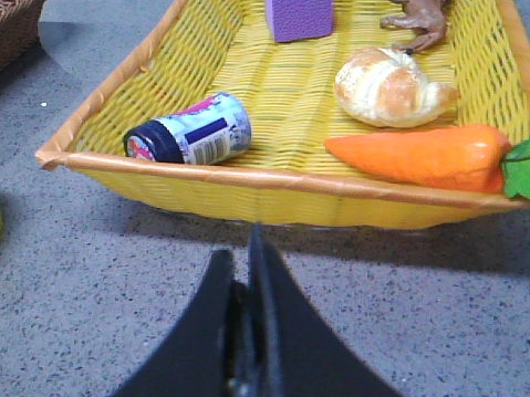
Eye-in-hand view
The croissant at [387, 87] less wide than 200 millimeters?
Yes
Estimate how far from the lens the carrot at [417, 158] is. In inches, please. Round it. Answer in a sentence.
Looking through the camera, the carrot at [417, 158] is about 12 inches away.
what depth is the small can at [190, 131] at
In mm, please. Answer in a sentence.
The small can at [190, 131] has a depth from the camera of 363 millimeters.
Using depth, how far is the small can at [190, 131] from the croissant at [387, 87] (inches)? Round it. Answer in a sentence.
A string stretched from the small can at [190, 131] to the croissant at [387, 87] would measure 6 inches.
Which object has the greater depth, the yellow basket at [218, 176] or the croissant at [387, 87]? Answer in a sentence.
Of the yellow basket at [218, 176] and the croissant at [387, 87], the one sitting further away is the croissant.
